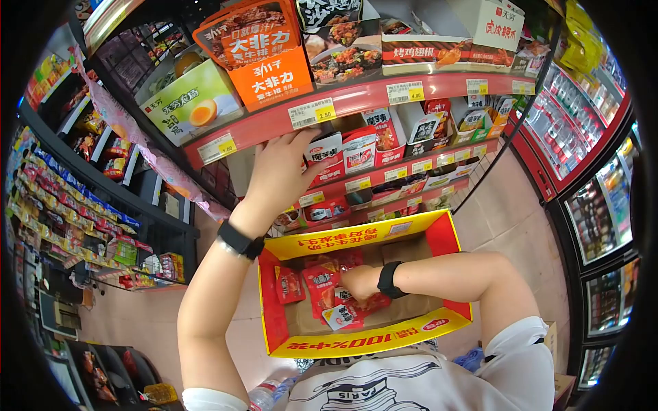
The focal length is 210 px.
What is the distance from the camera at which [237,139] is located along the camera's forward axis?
26.9cm

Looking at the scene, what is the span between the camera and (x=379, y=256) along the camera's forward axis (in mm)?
497

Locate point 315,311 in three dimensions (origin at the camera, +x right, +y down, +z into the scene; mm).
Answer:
(-26, 259, 461)

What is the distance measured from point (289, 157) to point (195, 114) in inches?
5.76

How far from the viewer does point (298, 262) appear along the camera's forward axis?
50.0cm

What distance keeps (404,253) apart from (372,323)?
0.621 ft

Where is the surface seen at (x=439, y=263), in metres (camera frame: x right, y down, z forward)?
(0.166, 0.086, 0.270)

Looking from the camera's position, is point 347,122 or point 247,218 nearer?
point 247,218

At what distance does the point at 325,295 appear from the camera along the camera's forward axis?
46.9cm

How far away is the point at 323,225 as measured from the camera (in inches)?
27.28

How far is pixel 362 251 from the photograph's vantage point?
20.31 inches

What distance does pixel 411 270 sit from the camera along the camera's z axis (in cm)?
28.3

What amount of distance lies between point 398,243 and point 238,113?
45.6cm

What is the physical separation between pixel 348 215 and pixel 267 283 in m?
0.409

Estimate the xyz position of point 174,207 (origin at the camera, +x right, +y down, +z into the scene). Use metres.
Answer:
(-1.020, 0.017, 1.148)

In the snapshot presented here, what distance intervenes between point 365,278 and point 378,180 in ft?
0.798

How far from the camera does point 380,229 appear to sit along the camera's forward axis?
1.169 ft

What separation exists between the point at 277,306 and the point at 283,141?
27.6 cm

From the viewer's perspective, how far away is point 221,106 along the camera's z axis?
0.746 feet

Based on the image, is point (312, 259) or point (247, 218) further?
point (312, 259)
